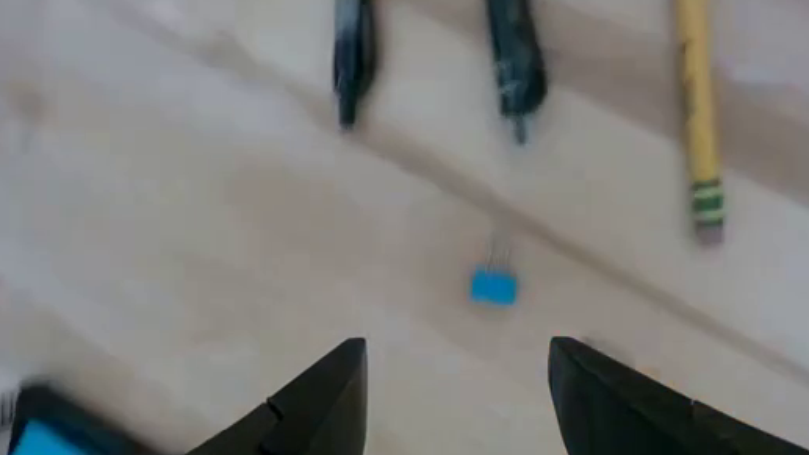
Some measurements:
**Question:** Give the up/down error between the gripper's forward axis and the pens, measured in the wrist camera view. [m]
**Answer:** 0.068 m up.

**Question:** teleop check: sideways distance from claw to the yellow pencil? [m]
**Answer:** 0.073 m to the right.

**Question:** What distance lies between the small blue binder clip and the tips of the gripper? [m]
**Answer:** 0.067 m.

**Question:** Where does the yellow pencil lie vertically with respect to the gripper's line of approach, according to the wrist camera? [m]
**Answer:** 0.049 m up.

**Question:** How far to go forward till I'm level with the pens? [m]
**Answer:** 0.089 m.

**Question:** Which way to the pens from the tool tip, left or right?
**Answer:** Left.

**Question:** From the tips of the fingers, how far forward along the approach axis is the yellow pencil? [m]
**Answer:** 0.058 m.

